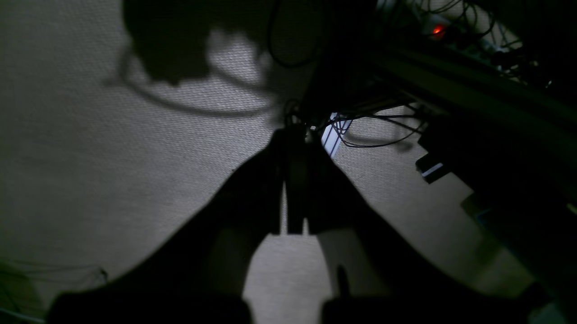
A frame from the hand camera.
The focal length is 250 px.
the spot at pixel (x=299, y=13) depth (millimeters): 362
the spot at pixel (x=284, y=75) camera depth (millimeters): 405
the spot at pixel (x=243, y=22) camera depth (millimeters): 359
